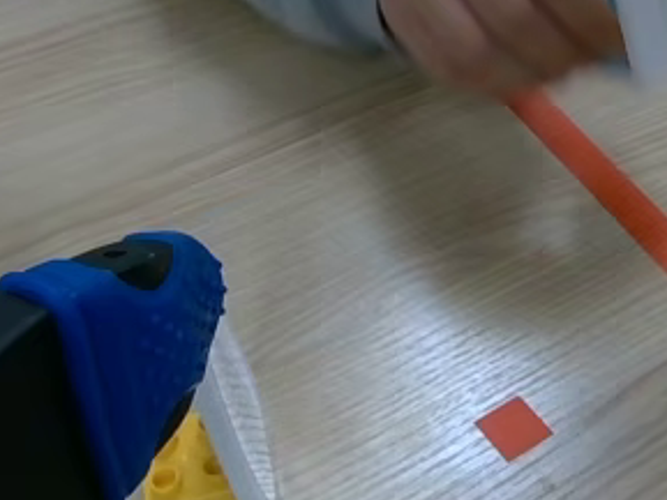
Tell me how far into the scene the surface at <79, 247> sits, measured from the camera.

15.4in.

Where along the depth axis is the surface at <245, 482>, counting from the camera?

10.3in.

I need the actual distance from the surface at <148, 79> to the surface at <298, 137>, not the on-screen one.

3.4in.

